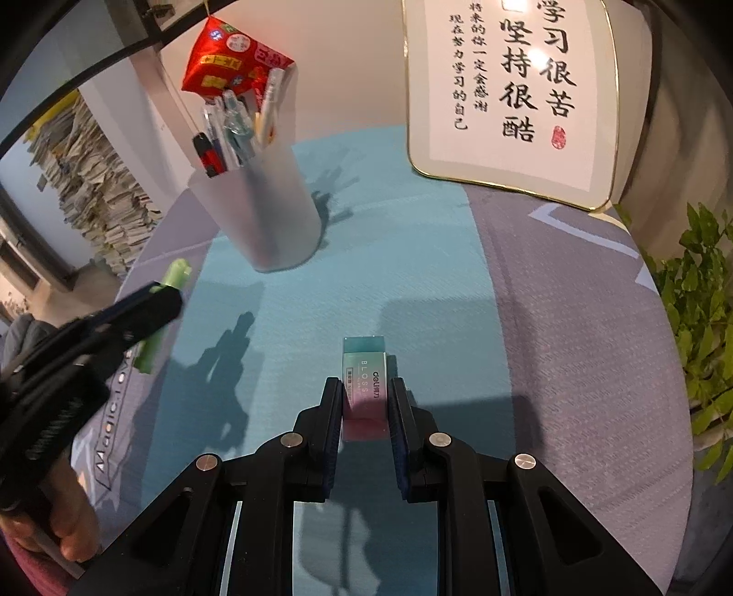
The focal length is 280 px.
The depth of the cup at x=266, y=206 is 16.5 centimetres.
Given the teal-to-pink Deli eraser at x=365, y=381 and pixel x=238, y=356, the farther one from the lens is pixel x=238, y=356.
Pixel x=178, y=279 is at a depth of 13.1 centimetres.
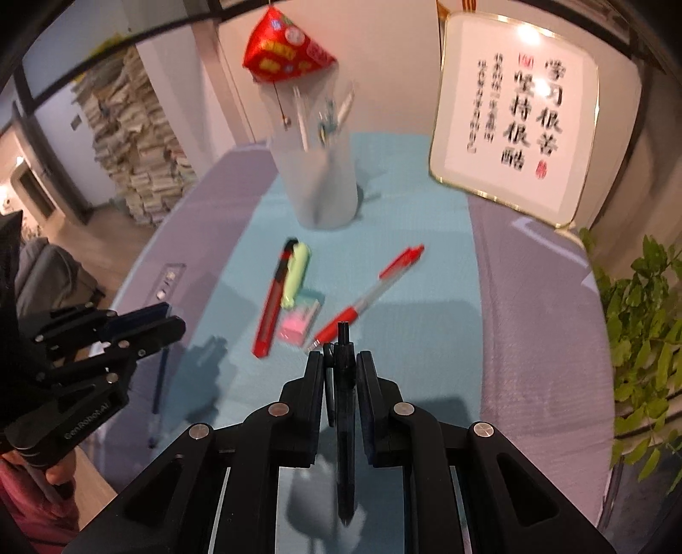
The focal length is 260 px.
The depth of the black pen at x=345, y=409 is 11.5 centimetres.
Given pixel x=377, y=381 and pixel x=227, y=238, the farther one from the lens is pixel x=227, y=238.
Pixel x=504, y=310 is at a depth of 18.9 centimetres.
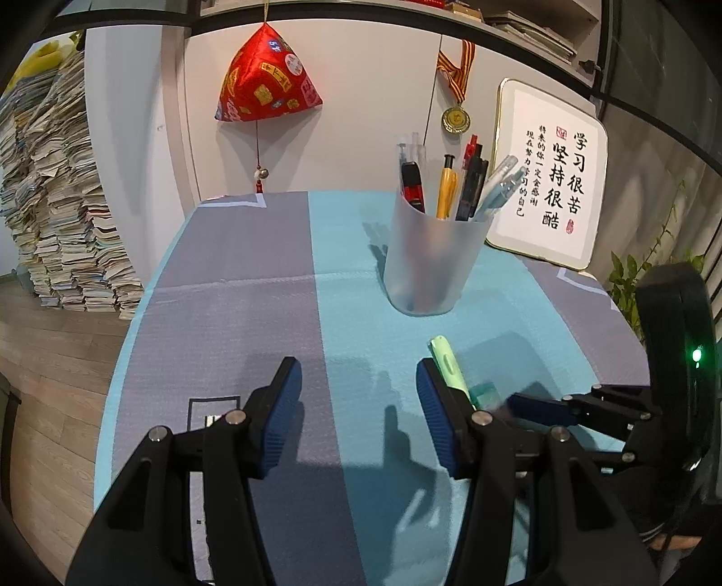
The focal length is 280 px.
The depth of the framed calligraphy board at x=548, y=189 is 28.7 centimetres.
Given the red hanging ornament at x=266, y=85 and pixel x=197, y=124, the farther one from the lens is pixel x=197, y=124.
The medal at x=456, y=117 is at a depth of 48.7 centimetres.
